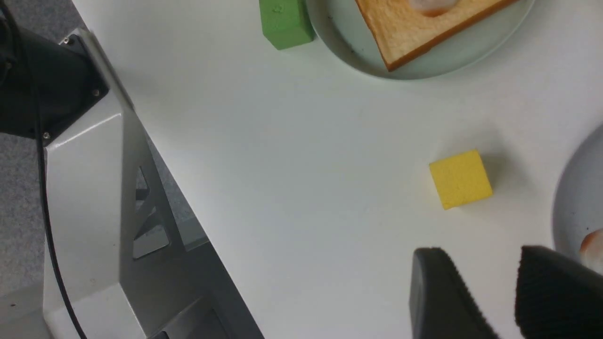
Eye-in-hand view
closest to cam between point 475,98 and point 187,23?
Point 475,98.
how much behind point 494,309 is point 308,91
6.3 centimeters.
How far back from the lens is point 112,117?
44.3 centimeters.
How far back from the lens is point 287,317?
36.6 centimeters.
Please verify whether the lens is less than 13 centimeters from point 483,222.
Nope.
